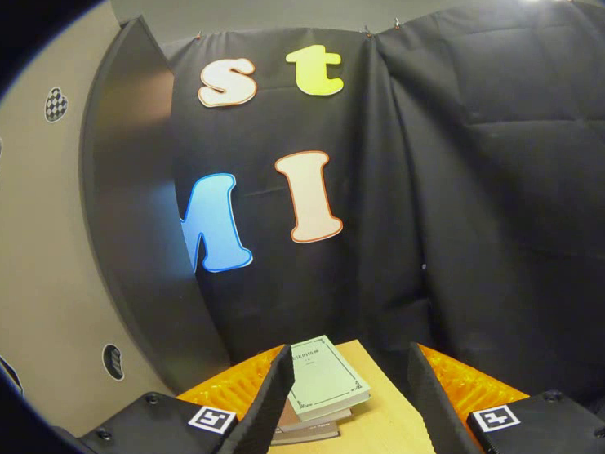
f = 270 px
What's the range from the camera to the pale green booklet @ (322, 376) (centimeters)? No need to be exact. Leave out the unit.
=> 50
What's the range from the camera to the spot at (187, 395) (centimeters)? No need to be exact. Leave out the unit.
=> 8
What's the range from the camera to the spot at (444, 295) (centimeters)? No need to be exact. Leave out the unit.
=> 71
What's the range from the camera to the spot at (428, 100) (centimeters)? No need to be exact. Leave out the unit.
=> 68
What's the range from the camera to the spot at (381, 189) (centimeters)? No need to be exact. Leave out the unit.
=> 81
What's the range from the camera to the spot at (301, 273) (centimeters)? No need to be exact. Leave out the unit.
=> 81
